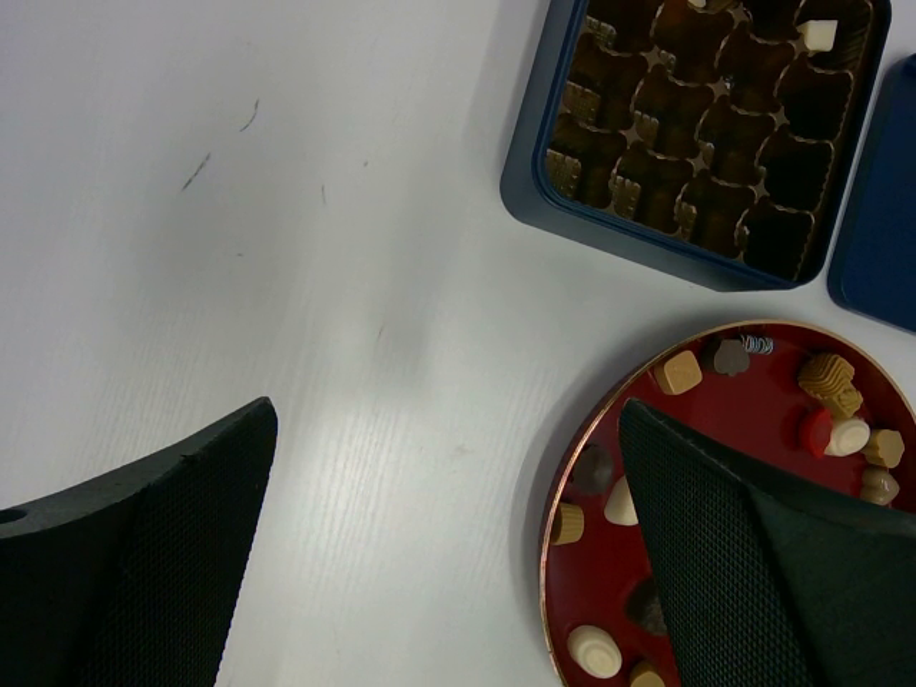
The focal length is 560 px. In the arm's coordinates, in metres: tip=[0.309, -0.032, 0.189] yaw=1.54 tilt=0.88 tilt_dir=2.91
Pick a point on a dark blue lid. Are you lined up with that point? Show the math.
Dark blue lid: at (873, 271)
Going straight down, the gripper lands at: (376, 372)
Offset right in the picture ≈ 0.350 m
Offset up in the picture ≈ 0.069 m
Picture right, in the arm's axes = (cos(yaw), sin(yaw)) = (cos(1.54), sin(1.54)) = (0.031, 1.000)
Picture up, in the arm's axes = (-sin(yaw), cos(yaw)) = (-1.000, 0.031)
Move = offset right × picture right + offset up × picture up = 0.350 × (0.031, 1.000) + 0.069 × (-1.000, 0.031) = (-0.058, 0.352) m
Goal = tip + move = (0.309, -0.032) + (-0.058, 0.352) = (0.251, 0.320) m
Distance to move = √((-0.058)² + 0.352²) = 0.357 m
Lined up (within 0.02 m)? 0.357 ≥ 0.02, so no
